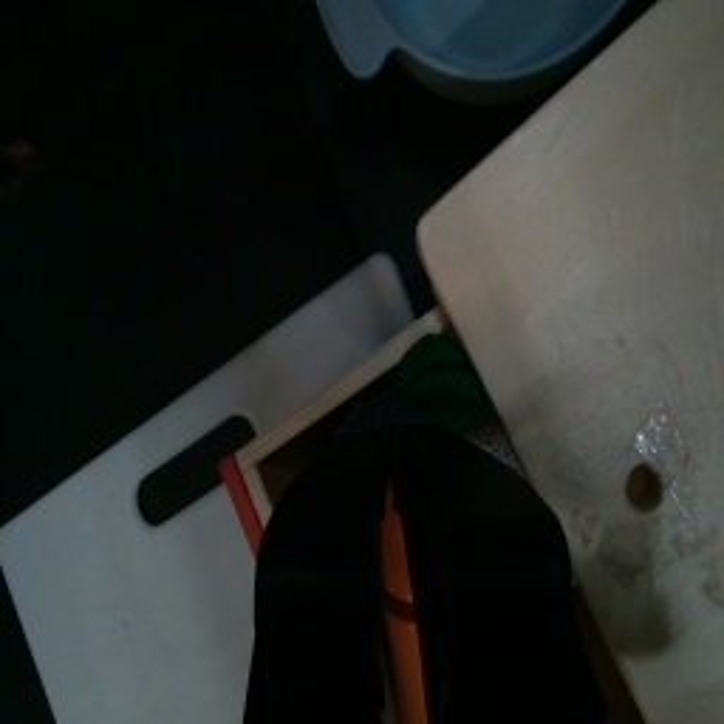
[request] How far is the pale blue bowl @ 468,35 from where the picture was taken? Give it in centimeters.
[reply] About 21.7cm.
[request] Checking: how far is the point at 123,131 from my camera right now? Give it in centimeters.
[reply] Roughly 25.8cm.
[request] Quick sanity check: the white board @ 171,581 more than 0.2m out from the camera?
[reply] Yep.
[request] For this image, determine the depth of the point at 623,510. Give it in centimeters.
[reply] It's roughly 11.1cm from the lens.
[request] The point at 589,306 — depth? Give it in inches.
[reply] The depth is 4.4in.
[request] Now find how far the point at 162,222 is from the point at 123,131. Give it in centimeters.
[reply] Best guess: 4.9cm.
